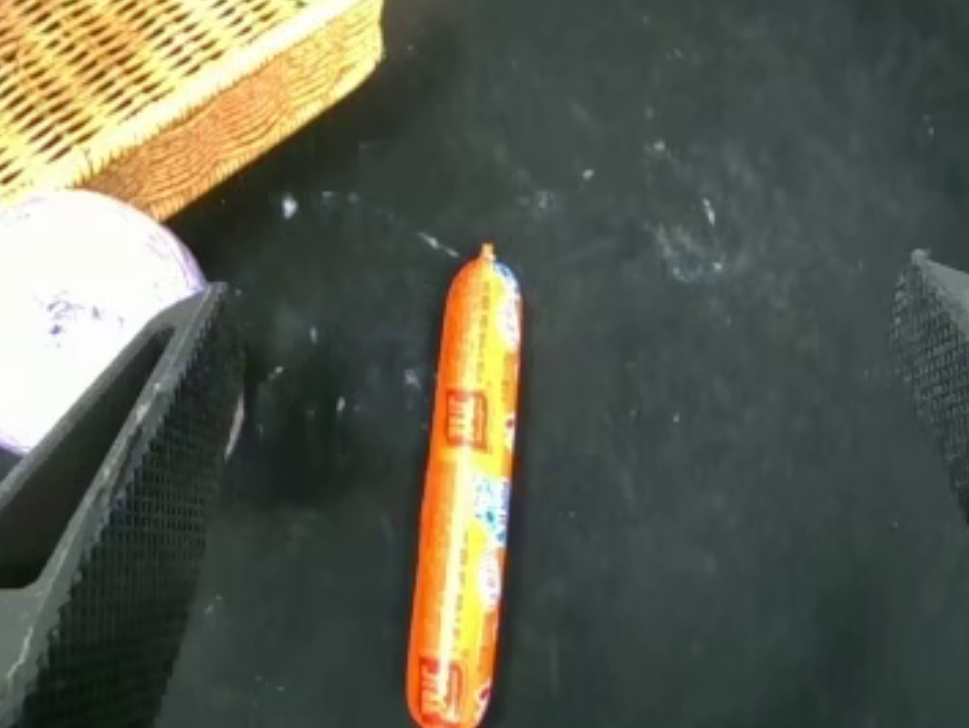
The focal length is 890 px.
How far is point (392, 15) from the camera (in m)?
0.378
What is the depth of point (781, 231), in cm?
39.0
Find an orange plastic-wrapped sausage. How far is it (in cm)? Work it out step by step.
Pixel: (453, 633)
Endpoints: (426, 499), (507, 507)
Size in pixels = √((507 − 426)² + (507 − 499)²) = 81 px
Actual size ≈ 2.8 cm
Depth = focal length × actual size ÷ size in pixels = 890 × 2.8 ÷ 81 = 30.8 cm
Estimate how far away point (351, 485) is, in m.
0.318
